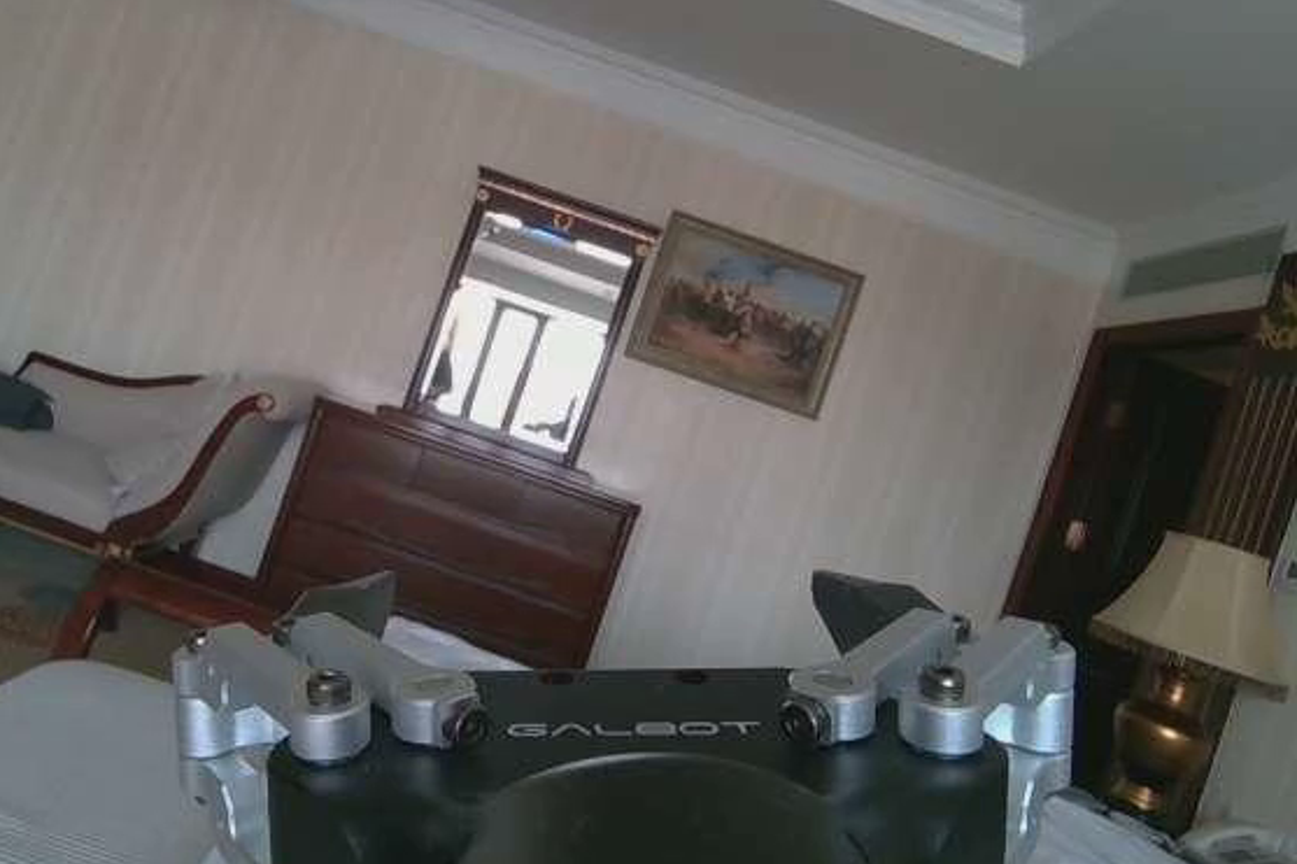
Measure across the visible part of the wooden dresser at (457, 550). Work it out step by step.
Physical size ≈ 110.3 cm
Opposite edges: (287, 492), (606, 602)
Size in pixels = √((606 - 287)² + (602 - 492)²) = 337 px
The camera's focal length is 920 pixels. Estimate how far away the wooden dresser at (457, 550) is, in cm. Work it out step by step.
Distance from the camera = focal length × physical size / size in pixels = 920 × 110.3 / 337 = 301.1 cm
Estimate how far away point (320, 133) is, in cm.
346.8
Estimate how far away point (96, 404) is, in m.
3.32
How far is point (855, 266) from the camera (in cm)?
351.6
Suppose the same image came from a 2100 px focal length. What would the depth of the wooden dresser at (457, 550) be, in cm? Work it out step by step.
Distance from the camera = focal length × physical size / size in pixels = 2100 × 110.3 / 337 = 687.3 cm
